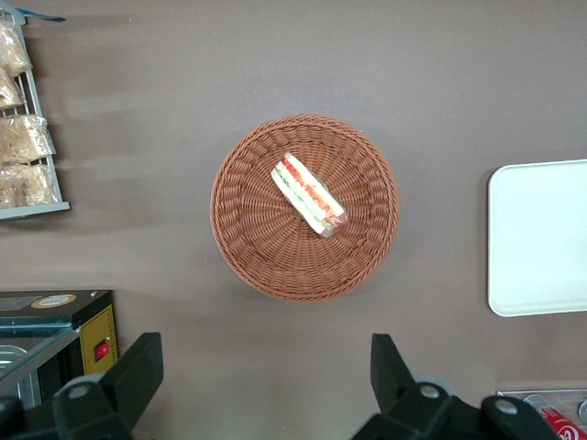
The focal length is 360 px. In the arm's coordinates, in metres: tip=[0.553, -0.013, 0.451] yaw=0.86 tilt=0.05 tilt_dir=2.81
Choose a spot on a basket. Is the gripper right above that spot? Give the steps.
Basket: pixel (248, 247)
Where the gripper would land: (291, 224)
Offset right in the picture ≈ -0.075 m
Offset up in the picture ≈ -0.039 m
Picture right, in the arm's axes = (cos(yaw), sin(yaw)) = (cos(0.86), sin(0.86)) = (0.652, 0.758)
Picture up, in the arm's axes = (-sin(yaw), cos(yaw)) = (-0.758, 0.652)
Move = offset right × picture right + offset up × picture up = -0.075 × (0.652, 0.758) + (-0.039) × (-0.758, 0.652) = (-0.019, -0.082) m
Goal = tip + move = (0.553, -0.013) + (-0.019, -0.082) = (0.534, -0.095) m
Distance to move = √((-0.019)² + (-0.082)²) = 0.084 m
Lined up (within 0.02 m)? 0.084 ≥ 0.02, so no
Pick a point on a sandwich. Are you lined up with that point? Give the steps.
Sandwich: pixel (310, 193)
Where the gripper would land: (291, 224)
Offset right in the picture ≈ 0.029 m
Offset up in the picture ≈ 0.054 m
Picture right, in the arm's axes = (cos(yaw), sin(yaw)) = (cos(0.86), sin(0.86)) = (0.652, 0.758)
Picture up, in the arm's axes = (-sin(yaw), cos(yaw)) = (-0.758, 0.652)
Move = offset right × picture right + offset up × picture up = 0.029 × (0.652, 0.758) + 0.054 × (-0.758, 0.652) = (-0.022, 0.057) m
Goal = tip + move = (0.553, -0.013) + (-0.022, 0.057) = (0.531, 0.044) m
Distance to move = √((-0.022)² + 0.057²) = 0.061 m
Lined up (within 0.02 m)? 0.061 ≥ 0.02, so no
